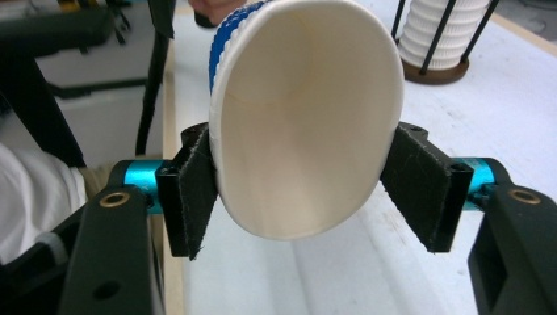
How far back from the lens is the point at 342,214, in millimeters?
About 115 millimeters
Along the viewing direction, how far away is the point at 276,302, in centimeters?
About 19.2 centimeters
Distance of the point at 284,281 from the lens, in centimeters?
About 20.1 centimeters
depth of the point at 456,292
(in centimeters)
About 19.3 centimeters
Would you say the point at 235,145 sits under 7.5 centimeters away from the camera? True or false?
False
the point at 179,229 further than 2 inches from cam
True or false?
True
